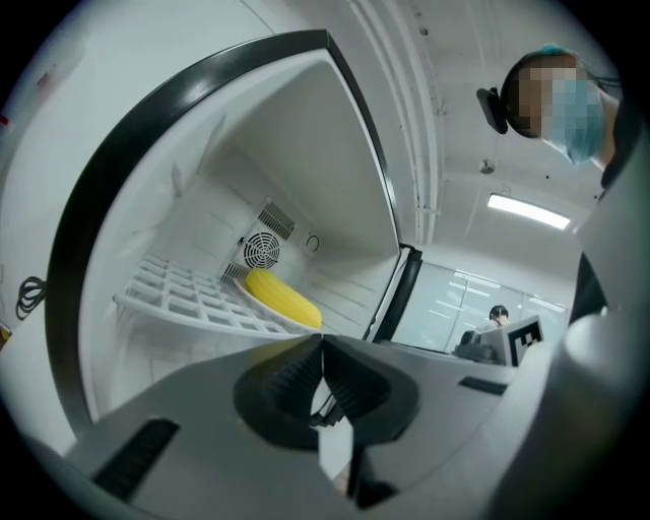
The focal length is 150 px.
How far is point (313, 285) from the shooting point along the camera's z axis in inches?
16.26

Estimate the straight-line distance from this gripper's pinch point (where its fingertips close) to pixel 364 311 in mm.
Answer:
235

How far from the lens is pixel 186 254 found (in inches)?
7.77

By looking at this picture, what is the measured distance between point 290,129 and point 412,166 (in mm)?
1905

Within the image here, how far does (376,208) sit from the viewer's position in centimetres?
23.6

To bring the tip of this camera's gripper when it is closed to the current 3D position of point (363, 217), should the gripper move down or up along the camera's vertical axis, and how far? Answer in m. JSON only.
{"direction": "up", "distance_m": 0.134}

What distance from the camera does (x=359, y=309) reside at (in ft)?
1.082

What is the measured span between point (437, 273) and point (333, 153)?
288.6cm

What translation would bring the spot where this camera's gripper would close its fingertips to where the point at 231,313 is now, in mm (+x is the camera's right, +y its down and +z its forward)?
(-111, 4, 37)

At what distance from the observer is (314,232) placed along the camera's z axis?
15.80 inches

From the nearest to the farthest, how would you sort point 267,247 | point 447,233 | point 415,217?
1. point 267,247
2. point 415,217
3. point 447,233

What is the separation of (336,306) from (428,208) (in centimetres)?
226.6

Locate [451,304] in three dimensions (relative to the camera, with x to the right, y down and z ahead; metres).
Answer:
(2.043, 0.712, 2.028)

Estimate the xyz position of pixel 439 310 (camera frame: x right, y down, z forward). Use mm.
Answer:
(1829, 804, 2071)

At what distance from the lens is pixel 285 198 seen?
1.020 feet

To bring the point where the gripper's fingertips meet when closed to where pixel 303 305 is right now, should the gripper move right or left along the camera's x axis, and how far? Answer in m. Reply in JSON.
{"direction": "left", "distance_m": 0.041}

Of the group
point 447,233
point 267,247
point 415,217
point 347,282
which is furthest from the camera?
point 447,233

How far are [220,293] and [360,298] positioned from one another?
275 millimetres

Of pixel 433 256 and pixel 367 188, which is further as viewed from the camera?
pixel 433 256

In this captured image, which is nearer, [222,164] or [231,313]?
[231,313]

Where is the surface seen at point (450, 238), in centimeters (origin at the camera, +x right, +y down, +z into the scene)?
(243.9, -43.7, 249.4)

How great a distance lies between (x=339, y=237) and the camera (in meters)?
0.398

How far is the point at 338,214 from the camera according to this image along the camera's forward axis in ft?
0.994

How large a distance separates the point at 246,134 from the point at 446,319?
294.5 cm

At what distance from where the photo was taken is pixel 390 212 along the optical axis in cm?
23.2

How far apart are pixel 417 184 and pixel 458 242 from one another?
1752 mm
